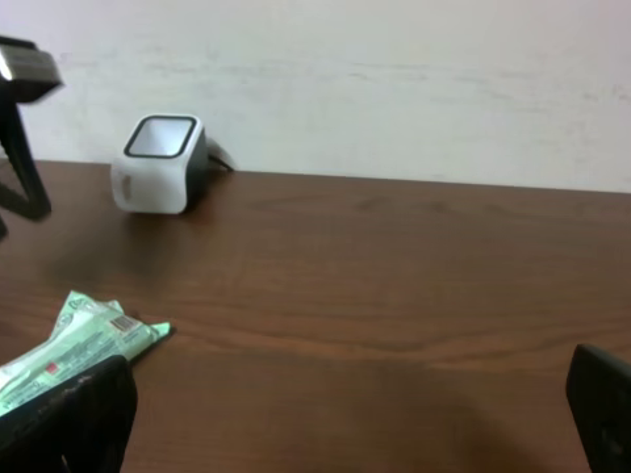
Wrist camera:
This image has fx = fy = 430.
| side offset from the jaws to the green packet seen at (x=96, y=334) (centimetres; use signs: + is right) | -17 |
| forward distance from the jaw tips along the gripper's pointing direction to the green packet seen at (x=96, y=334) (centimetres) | 17 |
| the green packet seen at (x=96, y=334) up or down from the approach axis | down |
